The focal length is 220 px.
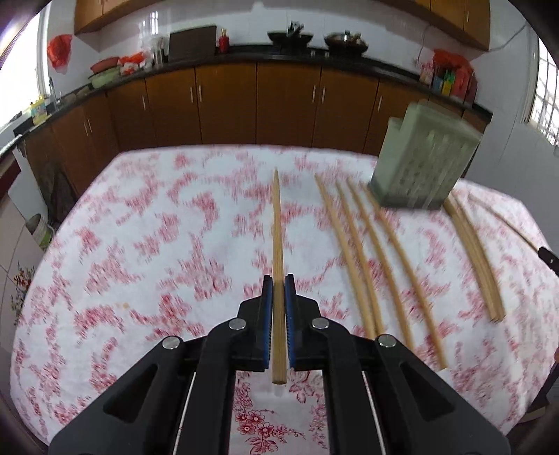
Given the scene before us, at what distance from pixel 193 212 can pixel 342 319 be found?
0.647 ft

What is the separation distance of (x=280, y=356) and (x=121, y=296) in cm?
16.1

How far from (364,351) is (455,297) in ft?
0.665

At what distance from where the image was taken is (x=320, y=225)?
239 millimetres

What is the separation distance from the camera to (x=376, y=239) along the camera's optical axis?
8.89 inches

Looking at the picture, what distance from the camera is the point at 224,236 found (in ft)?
0.722

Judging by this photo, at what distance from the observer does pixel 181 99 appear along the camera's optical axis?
1.118 m

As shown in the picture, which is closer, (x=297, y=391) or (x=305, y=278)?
(x=297, y=391)

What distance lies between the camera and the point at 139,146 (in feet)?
4.379

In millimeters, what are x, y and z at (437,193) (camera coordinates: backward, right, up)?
(-252, 235, 50)

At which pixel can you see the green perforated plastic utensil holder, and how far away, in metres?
[419,164], 0.215 metres

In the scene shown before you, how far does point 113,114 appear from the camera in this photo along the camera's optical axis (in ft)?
3.599

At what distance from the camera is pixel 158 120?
47.39 inches

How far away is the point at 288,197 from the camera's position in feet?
0.876

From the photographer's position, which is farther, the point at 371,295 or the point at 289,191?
the point at 289,191

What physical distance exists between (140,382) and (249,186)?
25.5cm

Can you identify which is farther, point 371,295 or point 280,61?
point 280,61

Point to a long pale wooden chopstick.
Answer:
[277, 224]

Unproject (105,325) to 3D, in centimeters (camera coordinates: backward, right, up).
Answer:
(-13.5, -16.0, -9.0)
